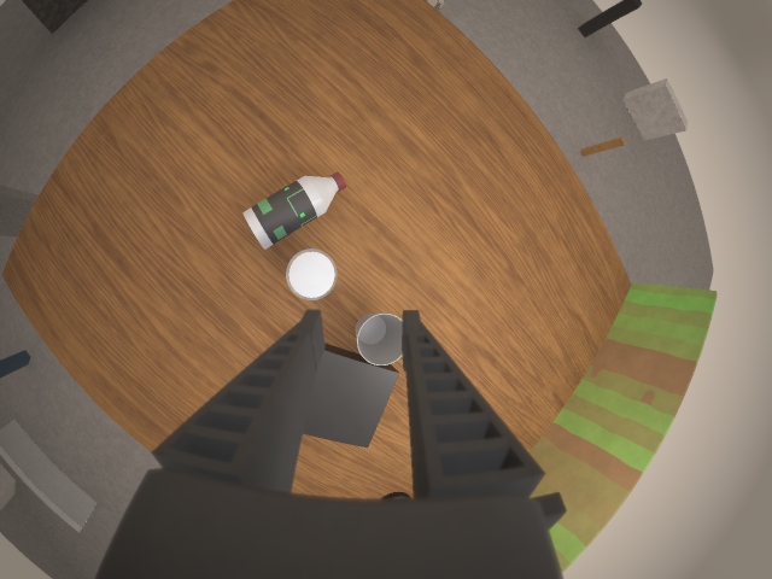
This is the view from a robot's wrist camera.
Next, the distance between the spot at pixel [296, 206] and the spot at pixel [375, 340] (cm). 26.5 cm.
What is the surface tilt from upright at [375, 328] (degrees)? 90°.
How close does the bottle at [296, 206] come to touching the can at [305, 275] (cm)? 3.3 cm.
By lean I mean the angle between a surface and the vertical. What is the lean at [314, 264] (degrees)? 90°.
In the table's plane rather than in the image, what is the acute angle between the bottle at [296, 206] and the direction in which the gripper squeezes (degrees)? 31°.
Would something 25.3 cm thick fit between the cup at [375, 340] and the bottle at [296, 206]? No.
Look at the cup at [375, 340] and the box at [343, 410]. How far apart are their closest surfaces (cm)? 1.2 cm.
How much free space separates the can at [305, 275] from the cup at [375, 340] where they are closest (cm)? 7.4 cm.
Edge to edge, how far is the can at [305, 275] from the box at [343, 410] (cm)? 7.5 cm.
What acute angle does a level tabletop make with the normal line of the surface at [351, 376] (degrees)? 90°.
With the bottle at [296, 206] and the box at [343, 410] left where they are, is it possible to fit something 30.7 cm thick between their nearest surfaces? No.
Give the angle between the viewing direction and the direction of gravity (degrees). 18°.
